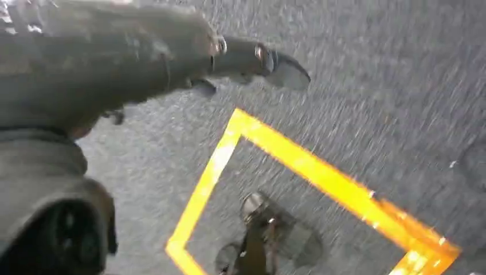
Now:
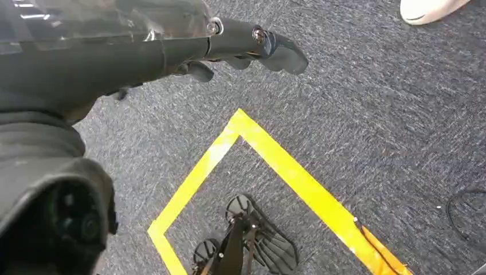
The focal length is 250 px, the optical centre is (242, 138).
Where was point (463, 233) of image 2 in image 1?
[481, 186]
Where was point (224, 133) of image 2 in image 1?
[226, 135]
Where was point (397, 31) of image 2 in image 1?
out of view
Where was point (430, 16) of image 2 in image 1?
out of view
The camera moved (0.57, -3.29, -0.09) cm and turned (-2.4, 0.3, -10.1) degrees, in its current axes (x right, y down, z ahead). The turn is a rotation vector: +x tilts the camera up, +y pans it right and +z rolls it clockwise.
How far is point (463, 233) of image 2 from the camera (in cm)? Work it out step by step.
Same point in image 1: (481, 186)
Lens distortion: small
Without the rotation = (481, 186) rotated by (2.4, -0.3, 10.1) degrees = (465, 215)
Disparity in y = 215 - 233 = -18 px
Pixels from centre = 215 - 138 = 77 px
Depth = (focal length * move down - pixels from centre * move ahead) / disparity = (250 * (-3.29) - 77 * (-0.09)) / (-18) = (-822.5 - (-6.93)) / (-18) = -815.57 / (-18) = 45.3 cm
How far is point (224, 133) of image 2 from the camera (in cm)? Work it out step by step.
Same point in image 1: (226, 135)
Lens distortion: small
Without the rotation = (226, 135) rotated by (2.4, -0.3, 10.1) degrees = (226, 122)
Disparity in y = 122 - 133 = -11 px
Pixels from centre = 122 - 138 = -16 px
Depth = (focal length * move down - pixels from centre * move ahead) / disparity = (250 * (-3.29) - (-16) * (-0.09)) / (-11) = (-822.5 - 1.44) / (-11) = -823.94 / (-11) = 74.9 cm
